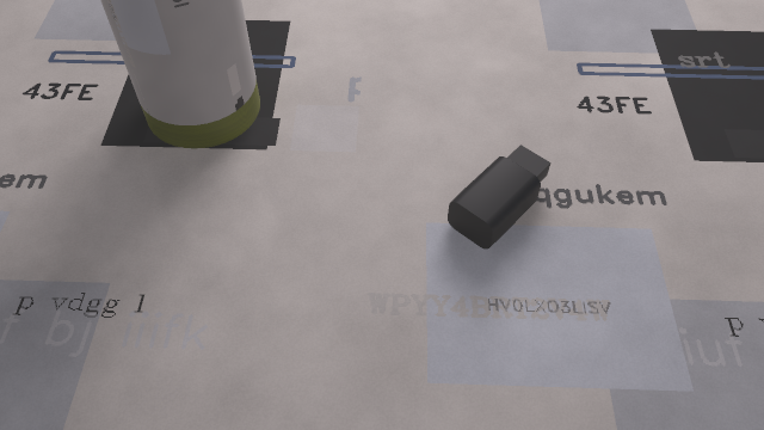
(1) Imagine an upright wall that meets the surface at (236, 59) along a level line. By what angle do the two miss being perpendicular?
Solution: 90°
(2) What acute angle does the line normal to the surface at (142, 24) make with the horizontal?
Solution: 0°
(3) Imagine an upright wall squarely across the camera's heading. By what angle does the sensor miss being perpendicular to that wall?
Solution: 37°
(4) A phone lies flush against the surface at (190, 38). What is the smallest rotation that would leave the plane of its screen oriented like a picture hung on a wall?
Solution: 0°
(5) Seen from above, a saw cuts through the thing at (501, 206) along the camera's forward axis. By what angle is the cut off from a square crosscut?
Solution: 48°
